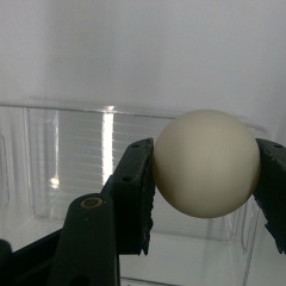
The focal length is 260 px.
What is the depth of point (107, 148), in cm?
29.8
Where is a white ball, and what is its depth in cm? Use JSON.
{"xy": [206, 162], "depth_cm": 7.4}
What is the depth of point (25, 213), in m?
0.332
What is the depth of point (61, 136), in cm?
29.9
